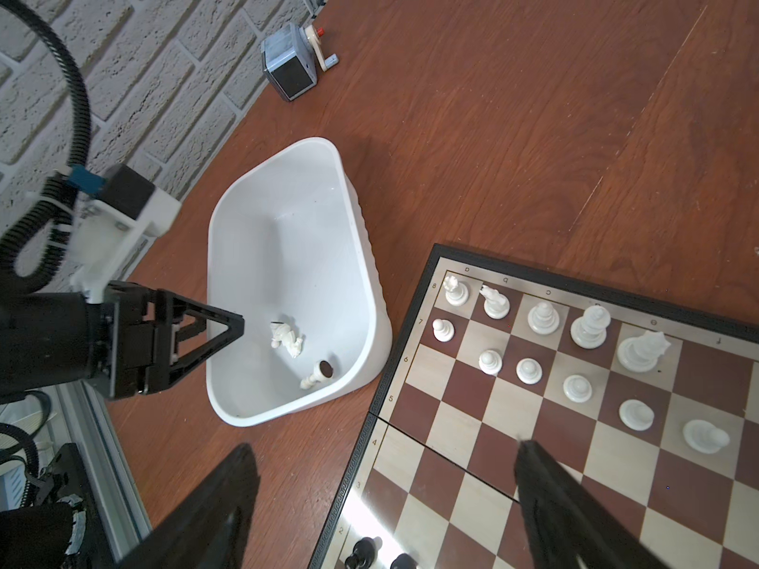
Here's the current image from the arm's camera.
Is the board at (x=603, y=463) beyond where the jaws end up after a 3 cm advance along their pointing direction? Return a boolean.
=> true
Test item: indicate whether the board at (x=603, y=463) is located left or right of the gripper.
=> right
